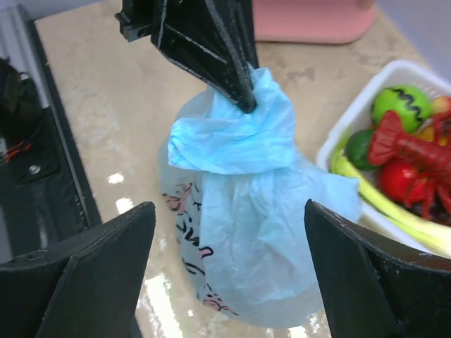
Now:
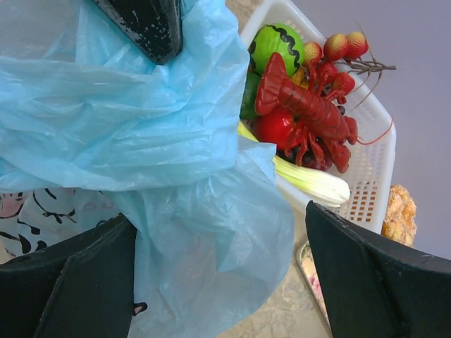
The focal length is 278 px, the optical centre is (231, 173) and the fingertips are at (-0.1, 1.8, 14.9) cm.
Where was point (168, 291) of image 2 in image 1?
[236, 250]
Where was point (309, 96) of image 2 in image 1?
[428, 147]
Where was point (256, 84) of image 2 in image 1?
[372, 139]
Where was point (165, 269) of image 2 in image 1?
[237, 232]
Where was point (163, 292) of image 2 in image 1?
[233, 249]
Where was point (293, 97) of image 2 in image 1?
[408, 148]
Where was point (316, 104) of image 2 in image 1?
[437, 154]
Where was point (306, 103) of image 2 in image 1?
[424, 154]
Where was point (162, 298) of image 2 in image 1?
[230, 252]
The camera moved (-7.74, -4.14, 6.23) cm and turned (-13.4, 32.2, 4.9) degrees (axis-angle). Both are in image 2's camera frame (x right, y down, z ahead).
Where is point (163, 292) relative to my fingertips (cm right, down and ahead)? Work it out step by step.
In image 1: (233, 249)
Lens distortion: small
With the camera's turn undone = (233, 249) rotated by (13.4, -32.2, -4.9) degrees = (67, 194)
Disparity in y = 194 - 292 = -98 px
Pixels from centre = 194 - 173 = 21 px
Depth = (focal length * move down - pixels from centre * move ahead) / disparity = (278 * (-4.14) - 21 * 6.23) / (-98) = (-1150.92 - 130.83) / (-98) = -1281.75 / (-98) = 13.1 cm
Right of the camera = (x - centre x) * depth / focal length = (163 - 231) * 13.1 / 278 = -3.2 cm
Down from the camera = (y - centre y) * depth / focal length = (292 - 173) * 13.1 / 278 = 5.6 cm
Offset = (right, down, depth) - fingertips = (-3.2, 5.6, 13.1) - (-0.1, 1.8, 14.9) = (-3.1, 3.8, -1.8) cm
Between the fingers? maybe
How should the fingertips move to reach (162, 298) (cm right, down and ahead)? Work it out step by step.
In image 1: (230, 252)
Lens distortion: small
With the camera's turn undone = (230, 252) rotated by (13.4, -32.2, -4.9) degrees = (63, 198)
Disparity in y = 198 - 298 = -100 px
Pixels from centre = 198 - 173 = 25 px
Depth = (focal length * move down - pixels from centre * move ahead) / disparity = (278 * (-4.14) - 25 * 6.23) / (-100) = (-1150.92 - 155.75) / (-100) = -1306.67 / (-100) = 13.1 cm
Right of the camera = (x - centre x) * depth / focal length = (162 - 231) * 13.1 / 278 = -3.3 cm
Down from the camera = (y - centre y) * depth / focal length = (298 - 173) * 13.1 / 278 = 5.9 cm
Offset = (right, down, depth) - fingertips = (-3.3, 5.9, 13.1) - (-0.1, 1.8, 14.9) = (-3.2, 4.1, -1.8) cm
Between the fingers? maybe
